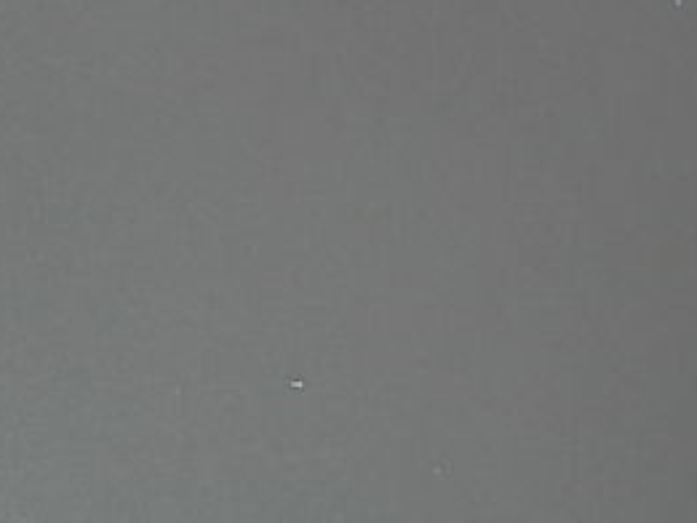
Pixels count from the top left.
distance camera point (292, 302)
About 35.4 centimeters
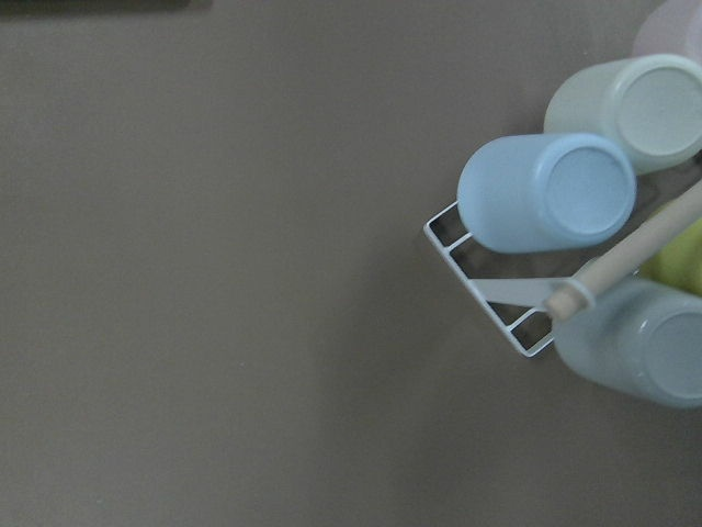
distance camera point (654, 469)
About 39.3 centimeters
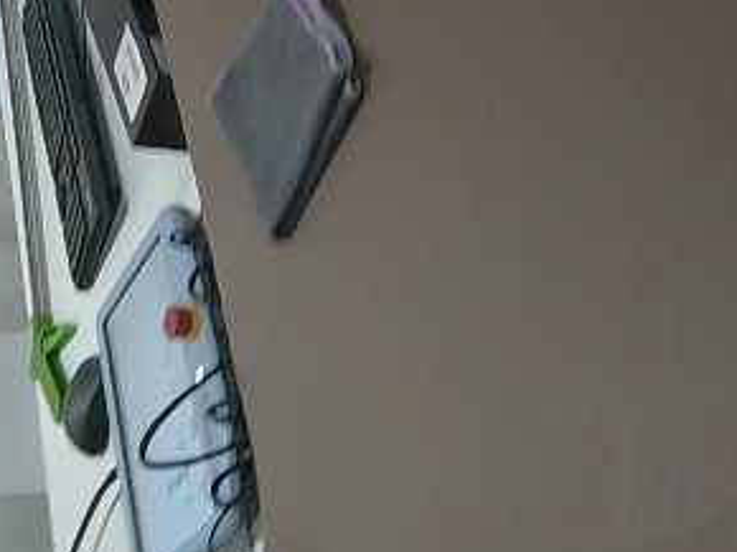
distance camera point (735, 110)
About 40.8 centimeters
